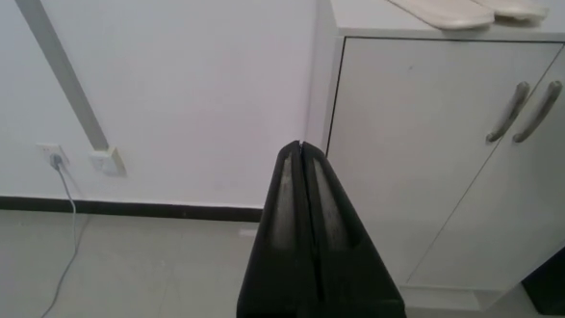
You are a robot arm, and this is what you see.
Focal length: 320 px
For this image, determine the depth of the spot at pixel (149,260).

76.0 cm

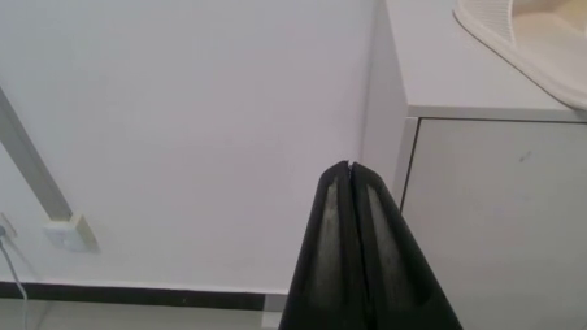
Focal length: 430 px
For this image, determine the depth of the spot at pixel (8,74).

52.2 cm

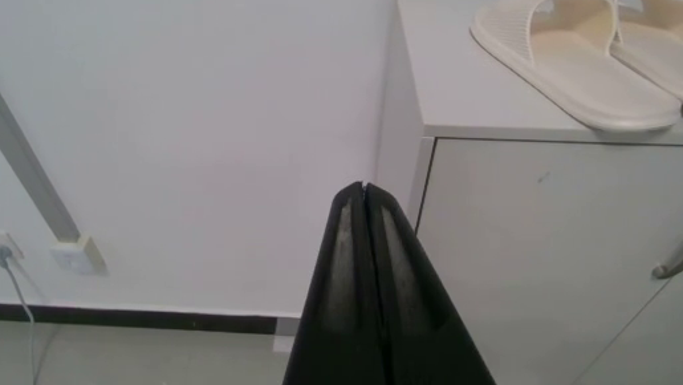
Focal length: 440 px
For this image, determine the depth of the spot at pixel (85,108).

50.1 cm

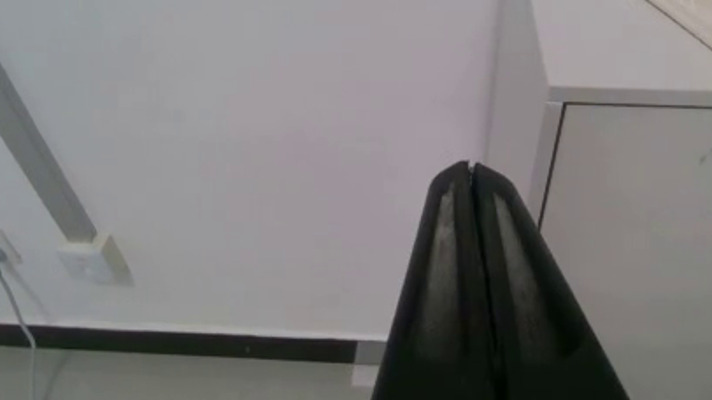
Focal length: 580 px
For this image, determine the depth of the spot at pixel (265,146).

57.5 cm

